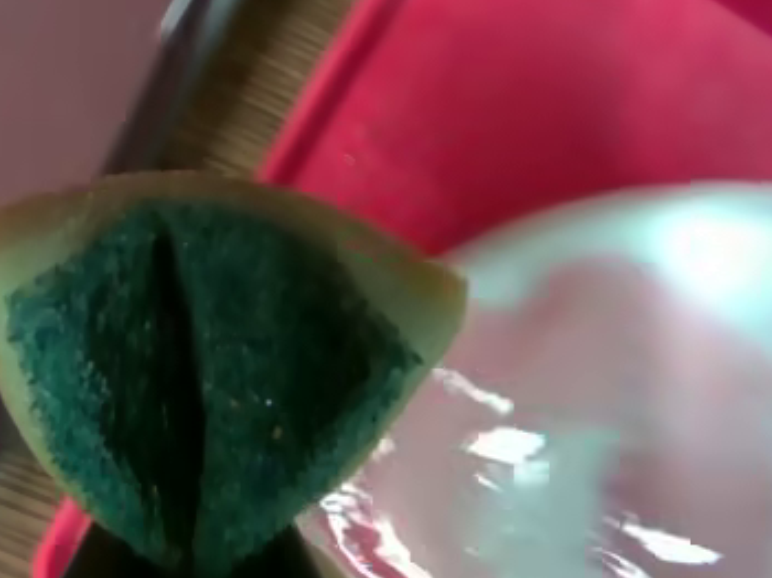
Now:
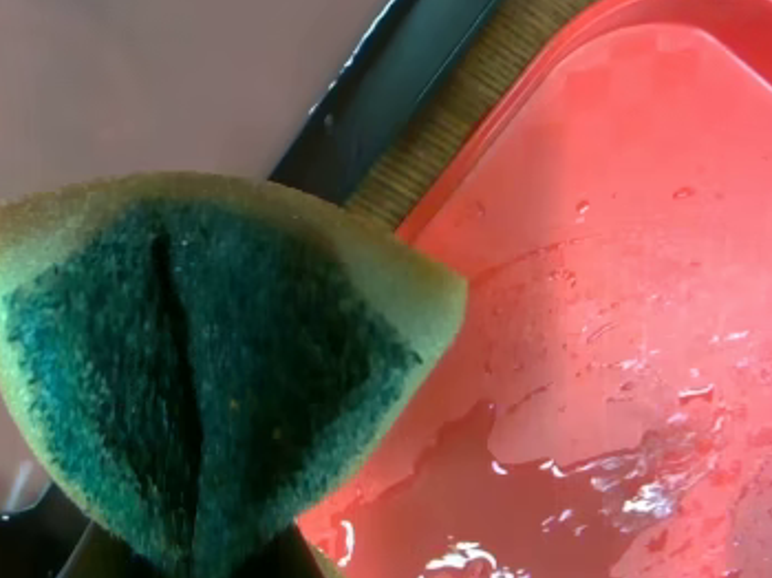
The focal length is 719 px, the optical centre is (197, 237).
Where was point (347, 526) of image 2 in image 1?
hidden
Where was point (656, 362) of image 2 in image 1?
hidden
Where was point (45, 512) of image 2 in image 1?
out of view
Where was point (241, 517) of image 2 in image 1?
on the gripper
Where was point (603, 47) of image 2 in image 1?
out of view
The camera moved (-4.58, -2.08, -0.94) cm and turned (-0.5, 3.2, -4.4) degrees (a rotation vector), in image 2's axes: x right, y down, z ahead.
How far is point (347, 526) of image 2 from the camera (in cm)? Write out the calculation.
In image 1: hidden, so can't triangulate
Depth by eye ≈ 25.8 cm
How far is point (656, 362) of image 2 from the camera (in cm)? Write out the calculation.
In image 1: hidden, so can't triangulate
Depth by eye ≈ 23.6 cm
